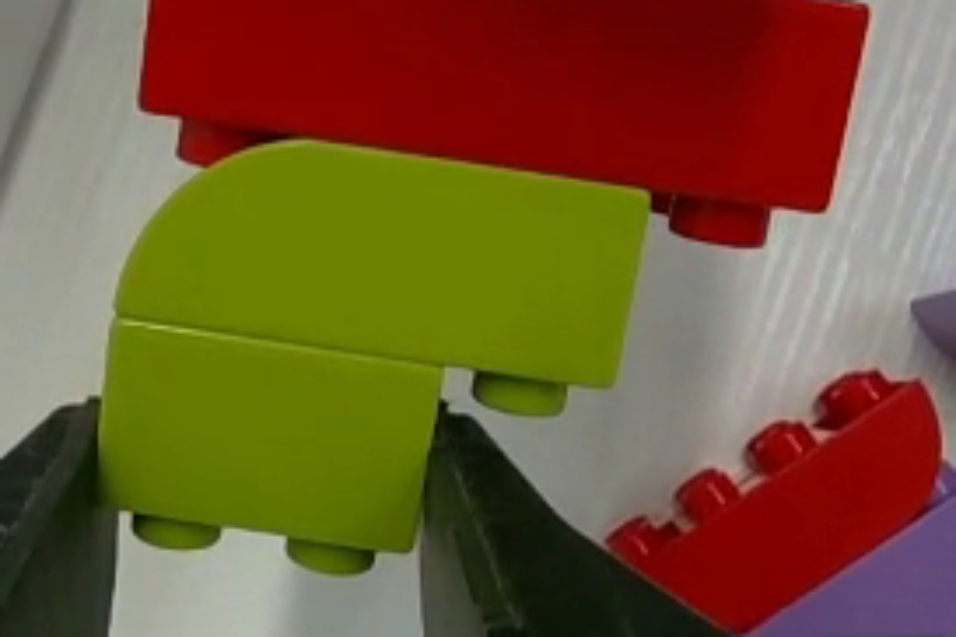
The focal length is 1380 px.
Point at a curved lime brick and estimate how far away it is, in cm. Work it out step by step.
Location: (309, 243)
Opposite edges: (144, 233), (629, 307)
Apparent size = sqrt((629 - 144)^2 + (307 - 233)^2) = 491 px
Real size ≈ 4.5 cm
Distance from the camera = focal length * real size / apparent size = 1380 * 4.5 / 491 = 12.6 cm
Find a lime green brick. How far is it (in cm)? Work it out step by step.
Location: (225, 428)
Opposite edges: (251, 526), (279, 343)
Apparent size = sqrt((279 - 251)^2 + (526 - 343)^2) = 185 px
Real size ≈ 1.8 cm
Distance from the camera = focal length * real size / apparent size = 1380 * 1.8 / 185 = 13.4 cm
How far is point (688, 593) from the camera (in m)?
0.233
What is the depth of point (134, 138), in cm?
28.8
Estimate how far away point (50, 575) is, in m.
0.110
